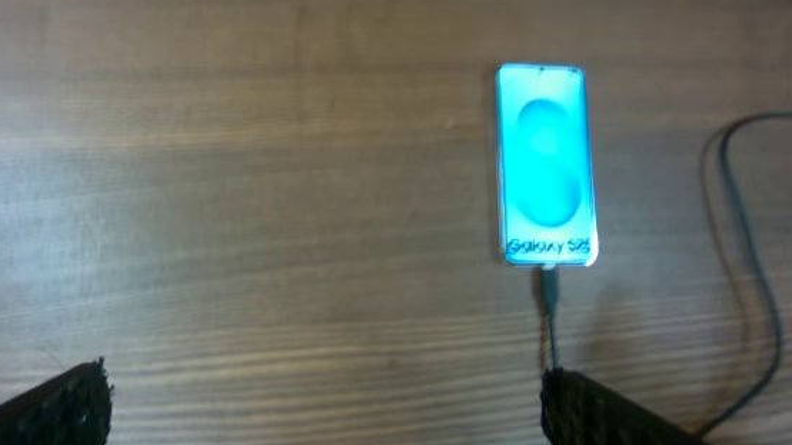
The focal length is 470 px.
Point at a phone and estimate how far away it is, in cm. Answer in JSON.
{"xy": [549, 232], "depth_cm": 32.6}
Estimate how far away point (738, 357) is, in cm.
34.9
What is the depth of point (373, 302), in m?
0.311
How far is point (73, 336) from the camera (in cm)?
28.2
